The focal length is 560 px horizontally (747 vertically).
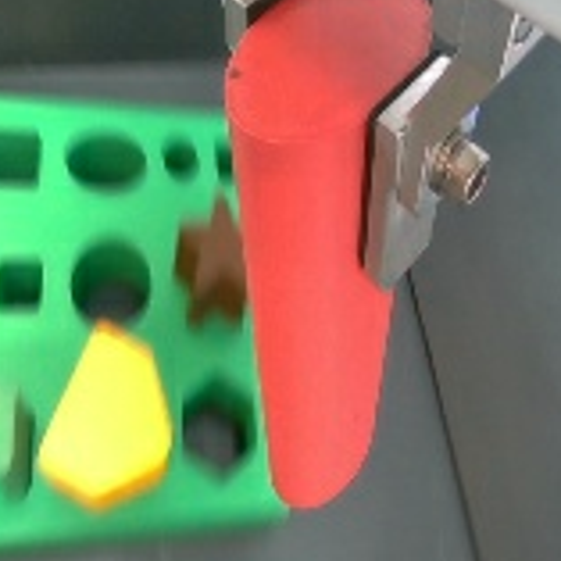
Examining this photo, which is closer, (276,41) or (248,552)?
(276,41)

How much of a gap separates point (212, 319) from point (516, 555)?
0.261m

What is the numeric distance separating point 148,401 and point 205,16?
0.941 ft

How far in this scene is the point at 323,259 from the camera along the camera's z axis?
0.444ft

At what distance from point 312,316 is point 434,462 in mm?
335

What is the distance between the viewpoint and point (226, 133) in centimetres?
44.1

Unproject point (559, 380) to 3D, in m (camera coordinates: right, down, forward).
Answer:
(0.209, 0.056, 0.404)

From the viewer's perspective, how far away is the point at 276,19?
133 mm

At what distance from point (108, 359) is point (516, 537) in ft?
1.012

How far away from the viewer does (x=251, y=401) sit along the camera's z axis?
0.378 m

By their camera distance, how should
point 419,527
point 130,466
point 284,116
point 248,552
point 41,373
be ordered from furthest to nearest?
1. point 419,527
2. point 248,552
3. point 41,373
4. point 130,466
5. point 284,116

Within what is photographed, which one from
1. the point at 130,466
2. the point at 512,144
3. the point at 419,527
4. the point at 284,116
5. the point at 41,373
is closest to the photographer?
the point at 284,116

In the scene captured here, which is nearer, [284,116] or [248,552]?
[284,116]

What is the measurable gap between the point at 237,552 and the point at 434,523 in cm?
15.5

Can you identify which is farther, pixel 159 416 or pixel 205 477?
pixel 205 477

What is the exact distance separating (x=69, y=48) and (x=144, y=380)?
0.266 metres

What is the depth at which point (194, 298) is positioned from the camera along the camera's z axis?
13.83 inches

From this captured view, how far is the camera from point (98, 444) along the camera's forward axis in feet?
0.971

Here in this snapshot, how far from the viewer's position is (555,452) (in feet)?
1.306

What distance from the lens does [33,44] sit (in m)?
0.465

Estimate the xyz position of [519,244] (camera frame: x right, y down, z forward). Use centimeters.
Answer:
(19.2, -2.1, 43.8)

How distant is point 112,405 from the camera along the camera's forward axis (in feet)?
0.999

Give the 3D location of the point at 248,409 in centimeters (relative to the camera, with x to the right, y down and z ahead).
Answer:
(-2.2, 6.7, 38.7)
